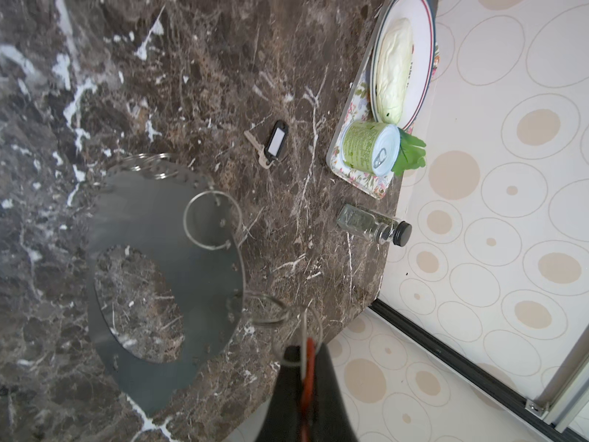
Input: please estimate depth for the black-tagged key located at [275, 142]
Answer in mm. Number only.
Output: 306
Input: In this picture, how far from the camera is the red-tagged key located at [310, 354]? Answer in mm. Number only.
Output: 89
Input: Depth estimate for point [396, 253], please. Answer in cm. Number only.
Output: 71.0
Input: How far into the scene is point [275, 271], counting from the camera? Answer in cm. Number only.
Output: 39.2
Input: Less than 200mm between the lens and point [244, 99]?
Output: nope
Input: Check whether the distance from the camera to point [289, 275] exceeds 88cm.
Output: nope
